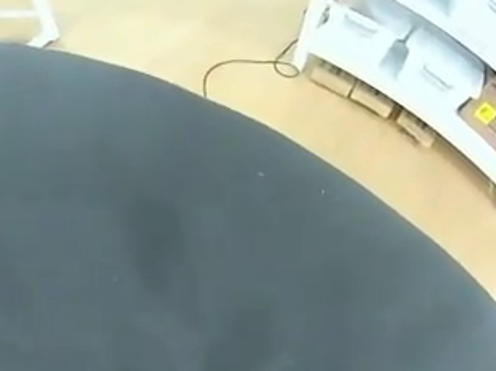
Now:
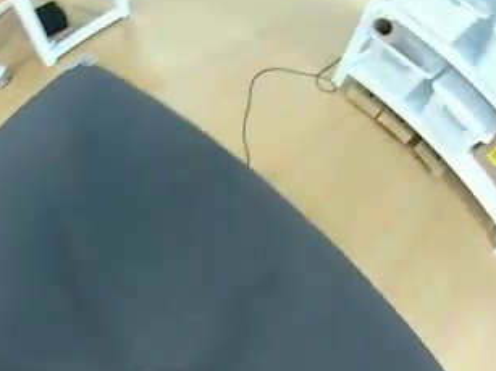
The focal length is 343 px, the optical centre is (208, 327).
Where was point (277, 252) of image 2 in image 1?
[345, 270]
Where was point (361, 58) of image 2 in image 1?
[320, 32]
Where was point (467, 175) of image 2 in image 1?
[459, 138]
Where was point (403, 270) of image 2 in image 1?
hidden
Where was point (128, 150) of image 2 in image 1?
[12, 132]
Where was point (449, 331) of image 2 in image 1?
hidden
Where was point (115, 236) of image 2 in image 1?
out of view
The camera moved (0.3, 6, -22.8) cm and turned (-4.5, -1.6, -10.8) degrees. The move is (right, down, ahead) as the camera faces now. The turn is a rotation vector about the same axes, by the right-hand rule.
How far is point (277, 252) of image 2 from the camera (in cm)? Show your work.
Match in image 1: (345, 270)
Lens distortion: too large to triangulate
Depth by eye ≈ 39.8 cm
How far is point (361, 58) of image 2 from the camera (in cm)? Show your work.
Match in image 1: (320, 32)
Lens distortion: too large to triangulate
Depth by eye ≈ 99.9 cm
